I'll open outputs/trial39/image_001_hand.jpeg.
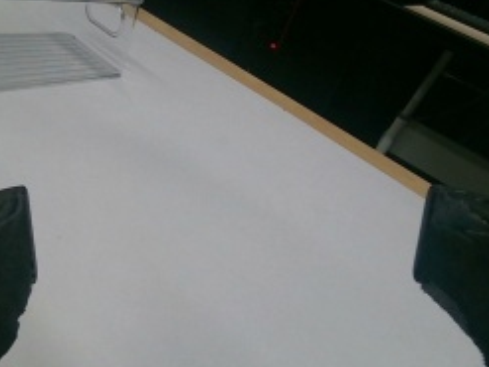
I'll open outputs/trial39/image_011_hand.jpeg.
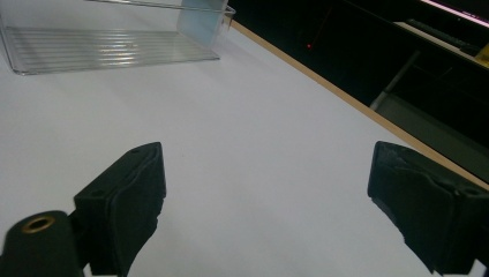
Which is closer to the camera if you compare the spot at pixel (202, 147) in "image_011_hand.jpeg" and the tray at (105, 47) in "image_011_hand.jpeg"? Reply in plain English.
I'd say the spot at pixel (202, 147) in "image_011_hand.jpeg".
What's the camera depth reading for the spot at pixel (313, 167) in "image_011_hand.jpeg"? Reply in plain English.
Roughly 26.8 cm from the viewpoint.
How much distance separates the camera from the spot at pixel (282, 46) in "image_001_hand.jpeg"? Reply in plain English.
It's roughly 192.4 cm from the lens.
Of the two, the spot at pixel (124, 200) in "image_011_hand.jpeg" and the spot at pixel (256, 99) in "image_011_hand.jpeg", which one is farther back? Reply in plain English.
The spot at pixel (256, 99) in "image_011_hand.jpeg" is farther.
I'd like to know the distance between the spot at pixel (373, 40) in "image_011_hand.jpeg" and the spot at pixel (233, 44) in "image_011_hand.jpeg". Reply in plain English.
They're about 138.5 cm apart.
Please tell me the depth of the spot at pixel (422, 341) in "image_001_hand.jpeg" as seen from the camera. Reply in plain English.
It's 27.3 cm away.
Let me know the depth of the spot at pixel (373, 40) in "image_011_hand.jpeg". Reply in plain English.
Around 151.4 cm.
